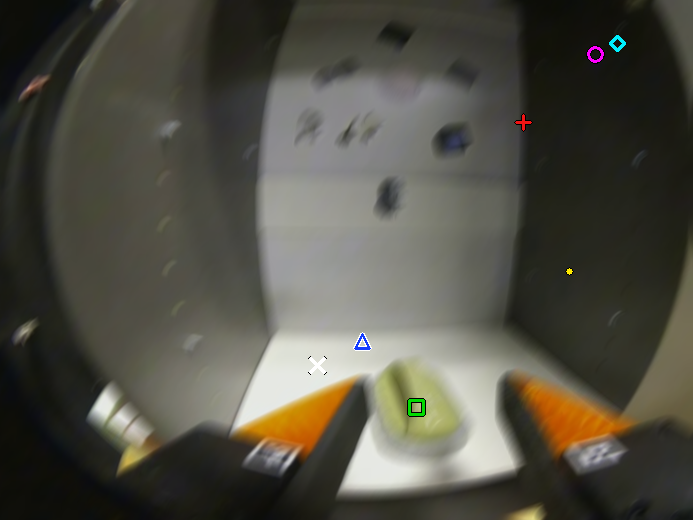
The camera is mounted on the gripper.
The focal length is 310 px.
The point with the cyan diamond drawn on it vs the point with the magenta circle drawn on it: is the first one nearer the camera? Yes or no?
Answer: Yes.
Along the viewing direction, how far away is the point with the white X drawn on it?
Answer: Roughly 360 millimeters.
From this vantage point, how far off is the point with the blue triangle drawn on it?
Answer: Roughly 417 millimeters.
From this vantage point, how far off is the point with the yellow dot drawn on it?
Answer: Roughly 268 millimeters.
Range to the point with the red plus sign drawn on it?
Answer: Roughly 334 millimeters.
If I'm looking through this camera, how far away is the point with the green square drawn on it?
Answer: Roughly 217 millimeters.
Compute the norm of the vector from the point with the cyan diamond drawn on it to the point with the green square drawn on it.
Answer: Roughly 418 millimeters.
